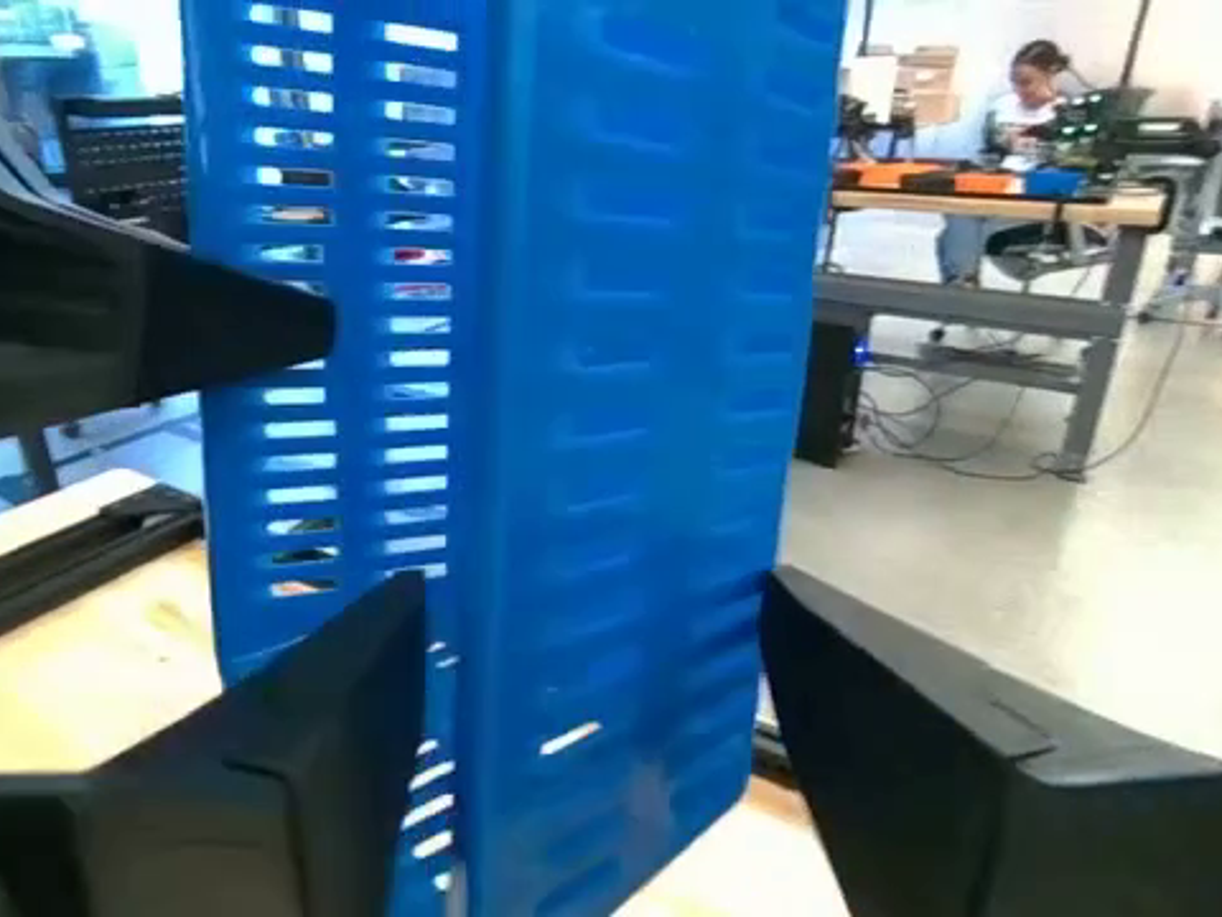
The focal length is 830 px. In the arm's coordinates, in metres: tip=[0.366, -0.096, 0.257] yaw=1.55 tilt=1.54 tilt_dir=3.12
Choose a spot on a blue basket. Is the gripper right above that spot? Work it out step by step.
Blue basket: pixel (525, 169)
Where the gripper would land: (603, 599)
Error right in the picture ≈ -0.008 m
Error up in the picture ≈ -0.001 m
Picture right, in the arm's axes = (cos(yaw), sin(yaw)) = (cos(1.55), sin(1.55)) = (0.021, 1.000)
Picture up, in the arm's axes = (-sin(yaw), cos(yaw)) = (-1.000, 0.021)
Move = error right × picture right + error up × picture up = -0.008 × (0.021, 1.000) + (-0.001) × (-1.000, 0.021) = (0.001, -0.008) m
Goal = tip + move = (0.366, -0.096) + (0.001, -0.008) = (0.367, -0.104) m
Distance to move = √(0.001² + (-0.008)²) = 0.008 m
Lined up (within 0.02 m)? 0.008 < 0.02, so yes
